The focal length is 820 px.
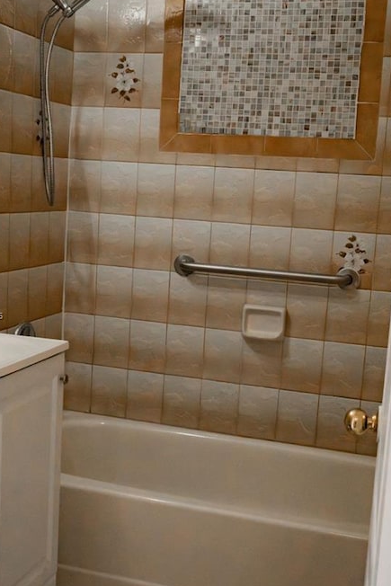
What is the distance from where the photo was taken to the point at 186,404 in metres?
3.16

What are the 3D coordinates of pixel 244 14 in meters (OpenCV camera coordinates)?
(0.17, -0.99, 2.93)

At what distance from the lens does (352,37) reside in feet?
9.31

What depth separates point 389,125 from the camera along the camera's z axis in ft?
9.33

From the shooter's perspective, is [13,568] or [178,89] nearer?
[13,568]

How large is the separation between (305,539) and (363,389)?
0.70 metres

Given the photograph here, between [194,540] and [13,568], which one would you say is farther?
[194,540]

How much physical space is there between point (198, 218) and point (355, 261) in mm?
602

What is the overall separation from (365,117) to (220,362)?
1032mm

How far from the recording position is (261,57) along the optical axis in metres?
2.92

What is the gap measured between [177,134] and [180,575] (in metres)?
1.57

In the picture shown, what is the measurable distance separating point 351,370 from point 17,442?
53.4 inches

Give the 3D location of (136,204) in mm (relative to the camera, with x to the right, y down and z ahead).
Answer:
(-229, -341, 3147)

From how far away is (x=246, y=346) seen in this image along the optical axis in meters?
3.06

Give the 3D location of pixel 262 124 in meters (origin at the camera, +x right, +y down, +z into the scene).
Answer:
(0.24, -0.60, 2.95)

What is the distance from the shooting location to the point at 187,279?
3103 millimetres

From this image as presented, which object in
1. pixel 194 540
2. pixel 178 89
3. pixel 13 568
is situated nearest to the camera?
pixel 13 568

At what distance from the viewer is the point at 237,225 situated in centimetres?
303

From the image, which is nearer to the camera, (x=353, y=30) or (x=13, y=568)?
(x=13, y=568)

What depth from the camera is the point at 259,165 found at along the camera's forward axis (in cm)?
298

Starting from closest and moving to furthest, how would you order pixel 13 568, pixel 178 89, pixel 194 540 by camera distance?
pixel 13 568 → pixel 194 540 → pixel 178 89

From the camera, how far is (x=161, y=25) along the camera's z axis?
9.93 ft

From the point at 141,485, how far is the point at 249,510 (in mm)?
490
